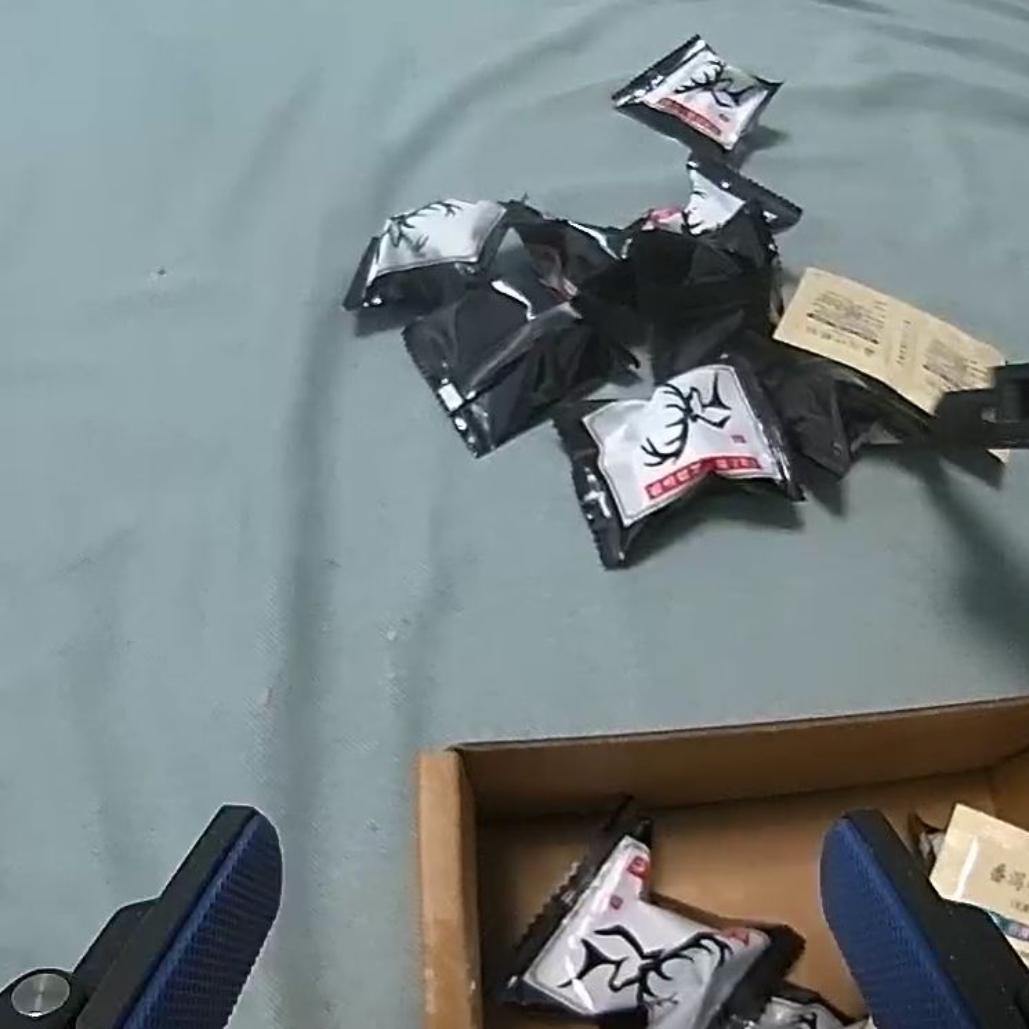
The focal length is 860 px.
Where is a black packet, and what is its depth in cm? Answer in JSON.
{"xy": [644, 453], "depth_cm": 25.6}
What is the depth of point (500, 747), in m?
0.16
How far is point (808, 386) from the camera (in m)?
0.27
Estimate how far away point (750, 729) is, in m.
0.16
